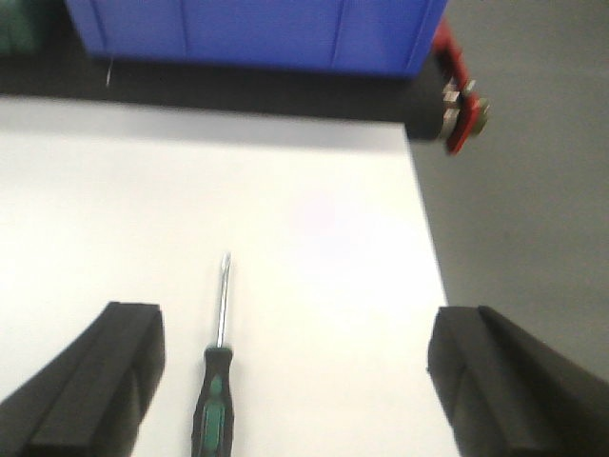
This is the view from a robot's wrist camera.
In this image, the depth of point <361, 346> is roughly 0.440 m.
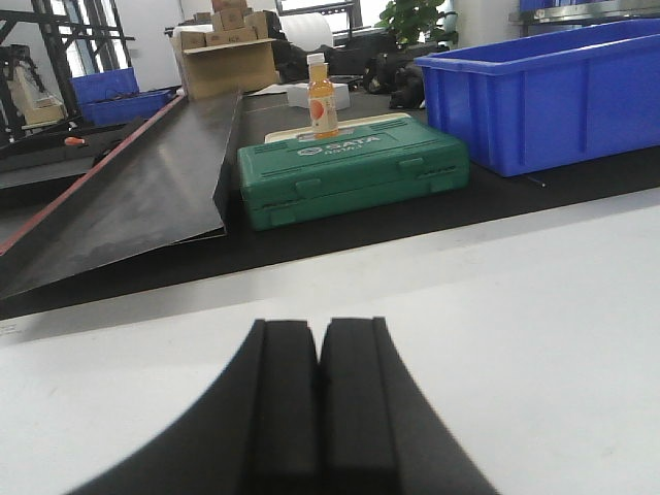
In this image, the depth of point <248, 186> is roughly 0.720 m.
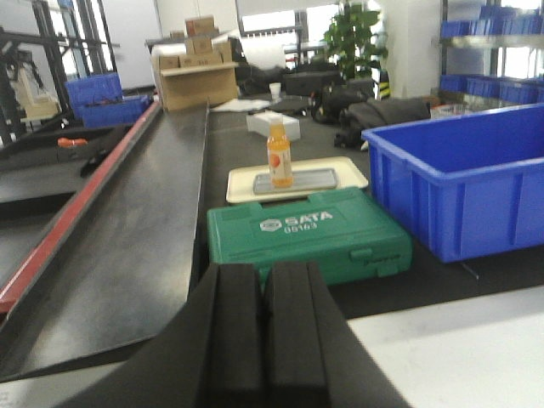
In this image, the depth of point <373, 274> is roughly 0.712 m.
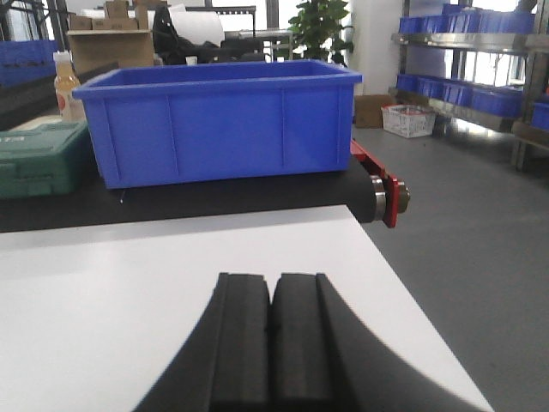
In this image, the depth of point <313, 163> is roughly 0.764 m.
